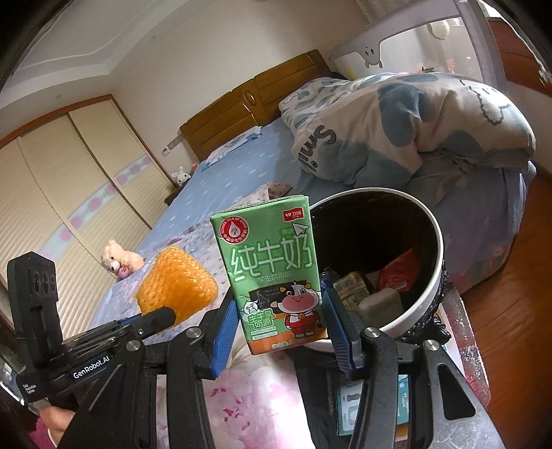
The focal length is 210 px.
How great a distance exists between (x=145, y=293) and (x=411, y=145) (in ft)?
1.35

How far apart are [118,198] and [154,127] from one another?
1.05 meters

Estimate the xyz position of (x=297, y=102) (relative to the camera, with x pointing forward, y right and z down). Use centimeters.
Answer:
(157.2, 14.6, -115.8)

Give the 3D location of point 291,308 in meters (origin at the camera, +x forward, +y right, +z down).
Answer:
(0.108, 0.005, 0.037)

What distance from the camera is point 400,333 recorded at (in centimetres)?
13.1

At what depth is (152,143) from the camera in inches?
85.58

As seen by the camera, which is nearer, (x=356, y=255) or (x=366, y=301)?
(x=366, y=301)

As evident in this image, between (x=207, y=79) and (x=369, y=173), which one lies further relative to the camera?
(x=207, y=79)

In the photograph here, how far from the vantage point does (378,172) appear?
0.34 m

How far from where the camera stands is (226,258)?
0.10m

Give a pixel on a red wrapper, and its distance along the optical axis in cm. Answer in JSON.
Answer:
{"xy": [400, 269], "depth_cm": 23.6}

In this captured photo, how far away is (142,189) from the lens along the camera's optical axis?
6.597 ft

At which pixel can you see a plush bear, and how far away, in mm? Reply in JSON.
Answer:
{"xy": [119, 260], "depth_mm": 648}

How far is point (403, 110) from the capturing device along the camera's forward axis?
0.26 meters

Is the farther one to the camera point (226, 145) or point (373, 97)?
point (226, 145)

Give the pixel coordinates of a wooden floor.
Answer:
[510,294]

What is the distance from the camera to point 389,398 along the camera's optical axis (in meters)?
0.04

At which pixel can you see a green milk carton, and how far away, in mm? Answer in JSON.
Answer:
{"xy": [276, 276], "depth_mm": 104}

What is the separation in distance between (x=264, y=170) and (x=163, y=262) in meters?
0.79

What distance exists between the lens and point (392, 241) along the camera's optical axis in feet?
0.84

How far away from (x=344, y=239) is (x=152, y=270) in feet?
0.80
